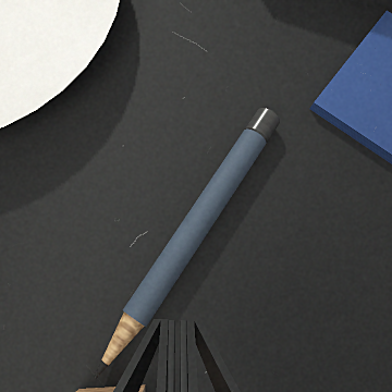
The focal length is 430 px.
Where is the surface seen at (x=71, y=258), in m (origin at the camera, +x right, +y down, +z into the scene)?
(-0.057, 0.029, 0.195)

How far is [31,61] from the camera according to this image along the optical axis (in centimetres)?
21.4

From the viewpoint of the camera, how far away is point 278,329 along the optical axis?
0.632ft

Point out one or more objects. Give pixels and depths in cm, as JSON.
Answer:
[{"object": "marker", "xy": [191, 233], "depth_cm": 18.9}]

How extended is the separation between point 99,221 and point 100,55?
0.293 ft

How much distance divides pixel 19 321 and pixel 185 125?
0.120m

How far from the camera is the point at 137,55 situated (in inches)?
8.92

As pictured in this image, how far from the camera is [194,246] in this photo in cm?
19.0

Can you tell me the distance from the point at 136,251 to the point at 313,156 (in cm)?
9.7

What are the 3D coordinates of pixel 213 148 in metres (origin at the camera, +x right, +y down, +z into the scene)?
(0.009, -0.023, 0.215)

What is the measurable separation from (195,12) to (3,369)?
0.658 ft

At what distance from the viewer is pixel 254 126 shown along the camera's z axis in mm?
206

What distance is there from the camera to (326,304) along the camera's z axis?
197mm

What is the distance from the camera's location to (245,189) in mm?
210

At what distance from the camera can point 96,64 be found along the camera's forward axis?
22.4 cm
